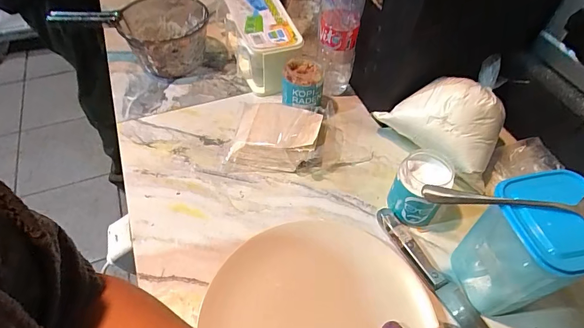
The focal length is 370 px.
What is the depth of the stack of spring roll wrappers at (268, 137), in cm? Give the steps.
Opposite edges: (236, 128), (315, 147)
True size ≈ 12.1 cm
Apparent size = √((315 − 236)² + (147 − 128)²) = 81 px
Depth = focal length × true size / apparent size = 370 × 12.1 / 81 = 55.3 cm
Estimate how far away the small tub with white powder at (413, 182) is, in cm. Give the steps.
Opposite edges: (439, 154), (400, 222)
True size ≈ 10.2 cm
Apparent size = √((439 − 400)² + (222 − 154)²) = 78 px
Depth = focal length × true size / apparent size = 370 × 10.2 / 78 = 48.4 cm
